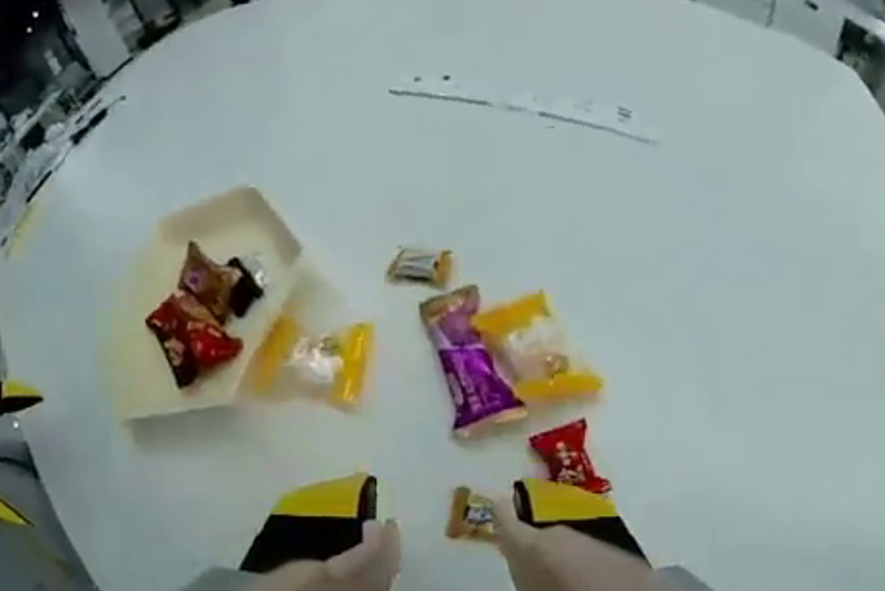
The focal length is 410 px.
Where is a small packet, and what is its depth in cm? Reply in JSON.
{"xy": [419, 264], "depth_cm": 26.5}
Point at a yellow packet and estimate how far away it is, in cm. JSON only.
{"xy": [322, 360], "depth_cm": 23.0}
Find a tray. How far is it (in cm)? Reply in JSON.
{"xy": [136, 372], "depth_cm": 26.4}
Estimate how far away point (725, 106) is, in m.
0.332
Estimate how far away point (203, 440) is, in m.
0.234
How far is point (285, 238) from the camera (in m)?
0.279
